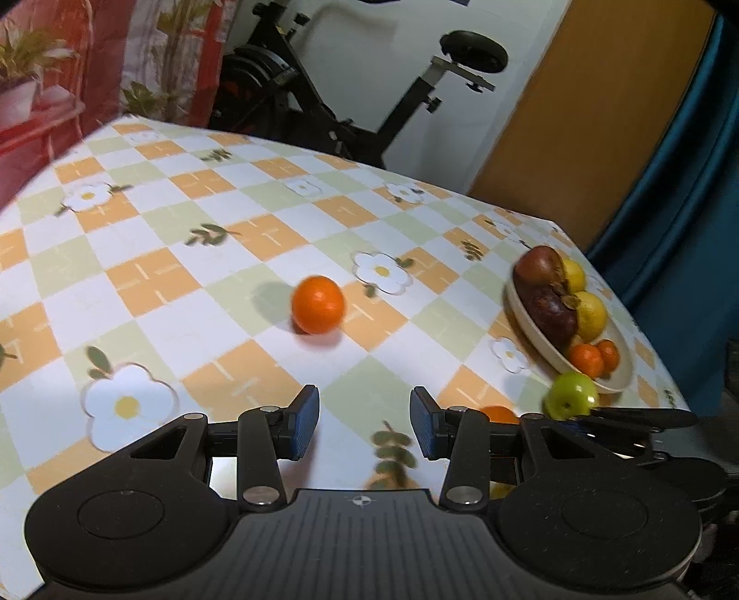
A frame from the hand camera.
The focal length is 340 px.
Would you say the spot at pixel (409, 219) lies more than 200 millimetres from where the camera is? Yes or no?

Yes

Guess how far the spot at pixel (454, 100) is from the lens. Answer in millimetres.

1080 millimetres

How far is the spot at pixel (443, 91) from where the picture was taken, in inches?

42.2 inches

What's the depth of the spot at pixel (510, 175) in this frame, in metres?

0.663 metres

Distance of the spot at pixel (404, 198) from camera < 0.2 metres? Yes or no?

No

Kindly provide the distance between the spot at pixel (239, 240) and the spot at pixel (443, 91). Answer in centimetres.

117.1 centimetres

